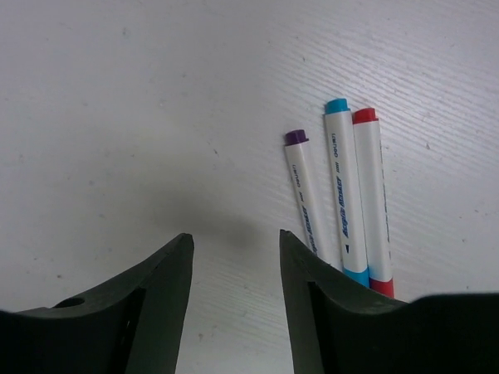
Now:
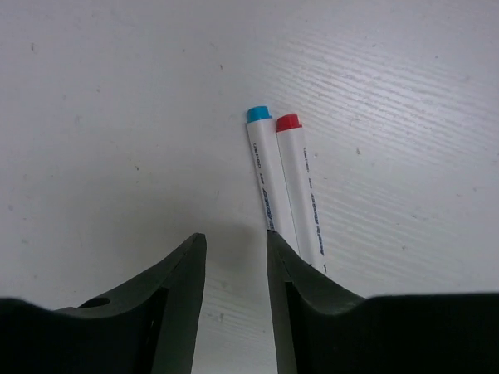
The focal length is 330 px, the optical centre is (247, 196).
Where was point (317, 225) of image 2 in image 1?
[386, 213]
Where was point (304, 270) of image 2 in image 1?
on the gripper
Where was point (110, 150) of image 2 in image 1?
[191, 133]
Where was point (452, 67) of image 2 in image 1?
out of view
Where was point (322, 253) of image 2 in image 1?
[388, 240]
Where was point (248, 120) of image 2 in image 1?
[327, 112]
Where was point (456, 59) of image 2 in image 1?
out of view
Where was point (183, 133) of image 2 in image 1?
[262, 120]
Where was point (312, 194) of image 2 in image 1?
[384, 184]
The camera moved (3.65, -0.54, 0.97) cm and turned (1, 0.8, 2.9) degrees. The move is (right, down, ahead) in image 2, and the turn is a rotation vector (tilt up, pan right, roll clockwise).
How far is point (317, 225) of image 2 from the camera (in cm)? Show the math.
Same point in image 1: (386, 213)
Lens distortion: small
With the camera's turn undone = (386, 213) rotated by (-1, -0.8, -2.9) degrees = (382, 212)
Disparity in x = 382 - 317 = 65 px
Pixels from centre = 382 - 247 = 135 px
Depth = (focal length * move right - pixels from centre * move ahead) / disparity = (330 * 3.65 - 135 * 0.97) / 65 = (1204.5 - 130.95) / 65 = 1073.55 / 65 = 16.5 cm
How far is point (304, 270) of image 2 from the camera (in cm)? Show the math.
Same point in image 1: it moves with the camera, so can't triangulate
Estimated depth ~ 9.6 cm
